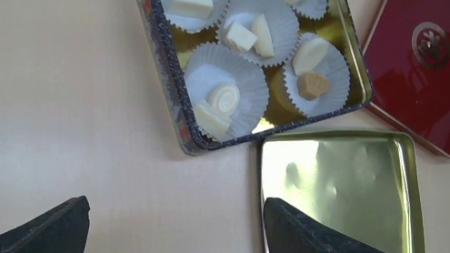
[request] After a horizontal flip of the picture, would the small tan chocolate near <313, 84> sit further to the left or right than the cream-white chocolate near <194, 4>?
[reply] left
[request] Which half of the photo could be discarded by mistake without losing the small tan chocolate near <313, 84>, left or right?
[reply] left
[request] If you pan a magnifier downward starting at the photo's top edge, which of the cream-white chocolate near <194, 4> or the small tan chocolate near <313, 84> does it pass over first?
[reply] the cream-white chocolate
